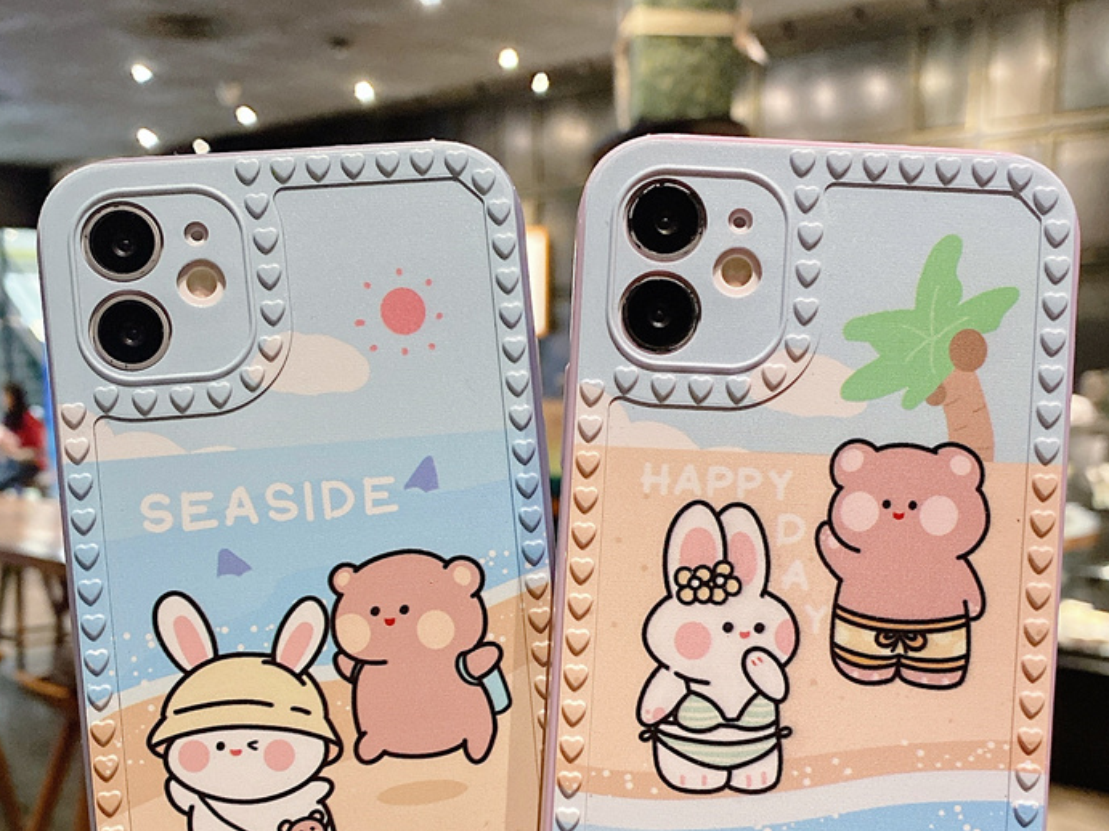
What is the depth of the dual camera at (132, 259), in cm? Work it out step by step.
Edge pixels: (131, 201), (131, 371)
Actual size: about 2.8 cm
Apparent size = 371 - 201 = 170 px
Focal length: about 1280 px
Distance from the camera = focal length * actual size / apparent size = 1280 * 2.8 / 170 = 21.1 cm
